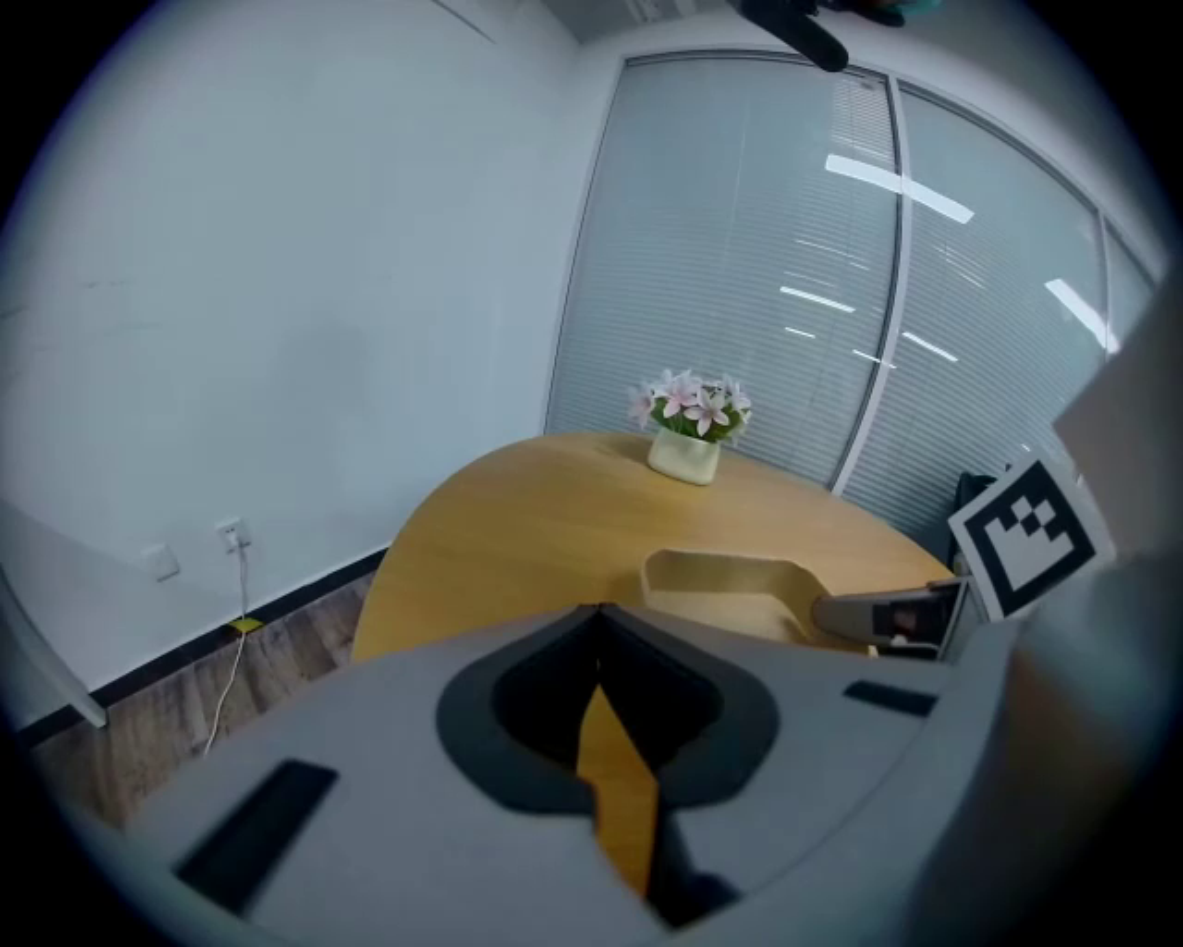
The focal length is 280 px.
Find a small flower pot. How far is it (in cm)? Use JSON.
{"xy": [675, 455], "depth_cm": 45.4}
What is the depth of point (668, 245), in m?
0.740
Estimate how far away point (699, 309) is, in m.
0.765
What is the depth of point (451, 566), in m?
0.191
